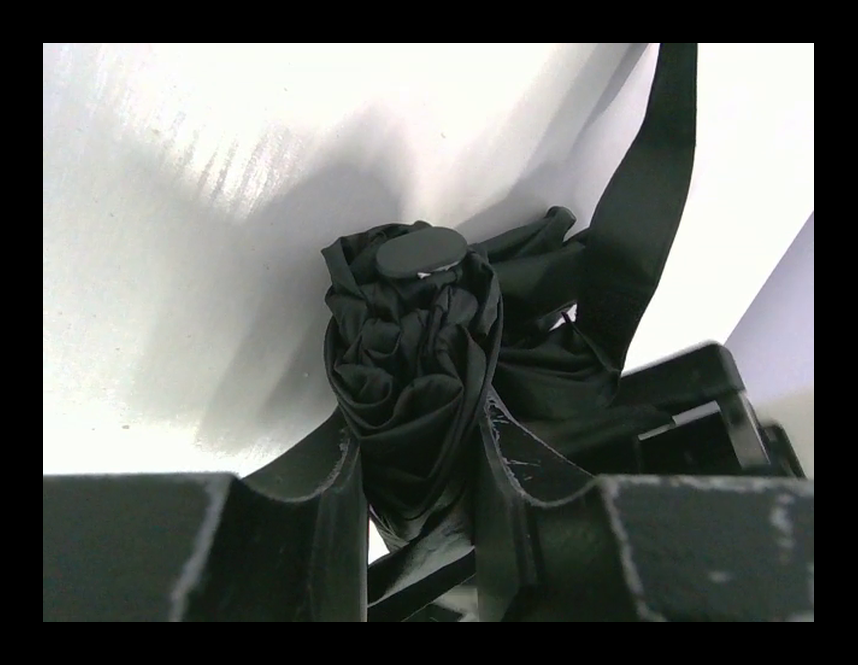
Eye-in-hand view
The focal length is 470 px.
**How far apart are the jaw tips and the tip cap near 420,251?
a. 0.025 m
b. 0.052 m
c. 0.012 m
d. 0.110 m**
b

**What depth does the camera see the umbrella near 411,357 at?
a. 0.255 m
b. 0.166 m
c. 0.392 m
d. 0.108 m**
d

